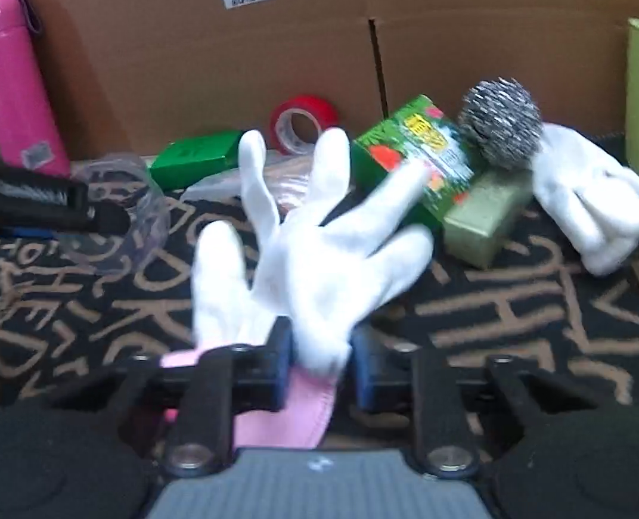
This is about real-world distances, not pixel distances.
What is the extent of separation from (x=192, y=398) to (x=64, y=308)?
16.9 cm

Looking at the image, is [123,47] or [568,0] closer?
[568,0]

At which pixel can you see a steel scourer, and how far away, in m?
[500,120], 0.190 m

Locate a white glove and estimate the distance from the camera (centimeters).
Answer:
(318, 264), 14.6 centimeters

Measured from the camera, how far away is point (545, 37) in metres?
0.216

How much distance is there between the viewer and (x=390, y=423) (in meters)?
0.124

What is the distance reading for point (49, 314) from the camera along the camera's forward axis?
0.665ft

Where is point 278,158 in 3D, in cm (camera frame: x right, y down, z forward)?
(-2.8, -7.0, 30.0)

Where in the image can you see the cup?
[137, 220]

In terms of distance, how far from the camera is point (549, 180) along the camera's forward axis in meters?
0.182

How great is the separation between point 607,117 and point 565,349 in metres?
0.183

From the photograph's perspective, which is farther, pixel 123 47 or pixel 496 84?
pixel 123 47

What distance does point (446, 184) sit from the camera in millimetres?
196

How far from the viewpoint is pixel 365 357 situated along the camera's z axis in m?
0.104

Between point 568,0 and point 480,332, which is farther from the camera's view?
point 568,0

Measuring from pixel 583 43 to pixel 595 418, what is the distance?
0.242 m

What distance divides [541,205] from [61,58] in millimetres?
400

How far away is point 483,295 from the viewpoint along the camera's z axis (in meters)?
0.167

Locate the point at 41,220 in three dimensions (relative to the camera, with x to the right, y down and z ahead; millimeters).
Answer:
(-113, -14, 154)

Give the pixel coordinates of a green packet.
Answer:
(412,150)

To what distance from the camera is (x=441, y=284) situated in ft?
0.576
